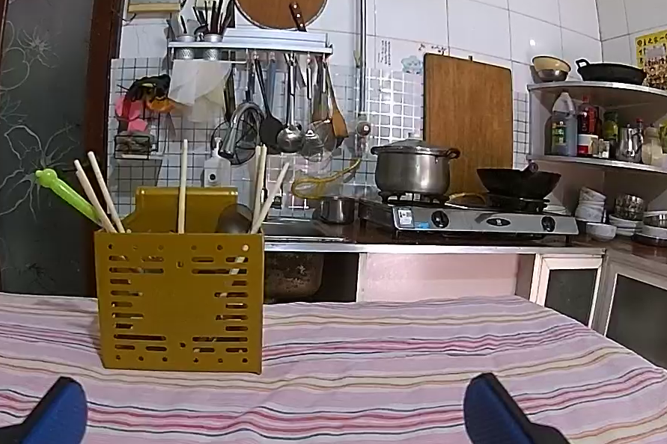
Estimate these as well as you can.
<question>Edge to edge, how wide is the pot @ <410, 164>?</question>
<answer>0.23 m</answer>
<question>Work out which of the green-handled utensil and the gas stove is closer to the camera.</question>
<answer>The green-handled utensil</answer>
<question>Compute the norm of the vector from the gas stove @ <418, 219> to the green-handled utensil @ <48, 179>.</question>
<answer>1.06 m</answer>
